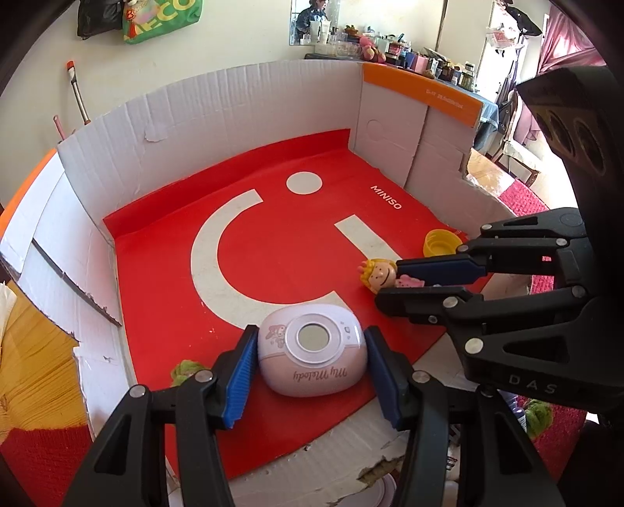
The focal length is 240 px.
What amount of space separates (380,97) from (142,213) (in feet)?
0.768

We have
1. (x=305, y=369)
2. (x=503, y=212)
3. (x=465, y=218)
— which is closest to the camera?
(x=305, y=369)

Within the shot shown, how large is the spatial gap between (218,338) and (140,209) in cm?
12.8

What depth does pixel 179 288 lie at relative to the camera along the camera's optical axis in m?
0.144

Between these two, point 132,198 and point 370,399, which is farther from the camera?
point 132,198

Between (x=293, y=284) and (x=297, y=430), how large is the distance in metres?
0.087

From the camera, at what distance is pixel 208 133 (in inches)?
5.96

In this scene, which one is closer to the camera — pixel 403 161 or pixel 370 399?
pixel 370 399

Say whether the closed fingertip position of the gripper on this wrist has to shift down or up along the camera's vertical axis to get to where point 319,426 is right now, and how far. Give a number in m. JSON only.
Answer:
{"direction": "down", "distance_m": 0.046}

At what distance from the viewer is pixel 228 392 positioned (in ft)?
0.233

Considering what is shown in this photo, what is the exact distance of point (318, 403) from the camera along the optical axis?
10.9 centimetres

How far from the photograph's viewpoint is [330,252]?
0.536ft

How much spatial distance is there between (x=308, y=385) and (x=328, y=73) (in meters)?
0.224

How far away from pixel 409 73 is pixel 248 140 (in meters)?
0.145

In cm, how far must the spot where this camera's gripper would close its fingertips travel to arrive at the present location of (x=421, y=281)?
7.2

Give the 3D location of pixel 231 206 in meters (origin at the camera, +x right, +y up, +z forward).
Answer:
(-0.064, 0.050, 0.184)

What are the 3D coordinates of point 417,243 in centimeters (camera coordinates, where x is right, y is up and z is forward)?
(8.3, 1.8, 17.0)

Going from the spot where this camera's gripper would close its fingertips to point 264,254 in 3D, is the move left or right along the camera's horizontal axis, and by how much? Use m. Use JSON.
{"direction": "left", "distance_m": 0.030}

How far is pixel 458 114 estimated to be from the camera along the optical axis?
0.408 feet

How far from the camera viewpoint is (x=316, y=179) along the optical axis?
206mm

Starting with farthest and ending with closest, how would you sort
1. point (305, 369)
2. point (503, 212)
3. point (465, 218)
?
point (465, 218) > point (503, 212) > point (305, 369)

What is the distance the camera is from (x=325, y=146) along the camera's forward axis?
0.711ft

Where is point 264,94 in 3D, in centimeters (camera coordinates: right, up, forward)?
(-3.4, 13.2, 14.6)

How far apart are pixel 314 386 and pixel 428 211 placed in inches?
6.93

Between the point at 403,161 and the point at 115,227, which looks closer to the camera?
the point at 115,227

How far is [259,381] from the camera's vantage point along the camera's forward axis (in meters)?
0.114

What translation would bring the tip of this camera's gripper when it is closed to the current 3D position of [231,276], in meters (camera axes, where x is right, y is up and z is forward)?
(-0.051, 0.028, 0.020)
